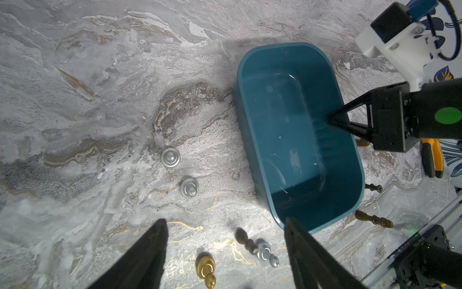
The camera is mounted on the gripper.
Judging by the image, which way, down or up, should the dark teal storage box at (x=304, y=155) go to reach the brown pawn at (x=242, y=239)?

down

Hey, are your fingertips off to the left of the dark teal storage box at (x=304, y=155)? True or false?

True

In this image, should the gripper shift left or right to narrow the gap between itself and the brown pawn?

right

Say the robot moves its gripper 12cm forward in the direction it's pointing. Would the fingertips end up past where they'd be level with the brown pawn? True or false?

True

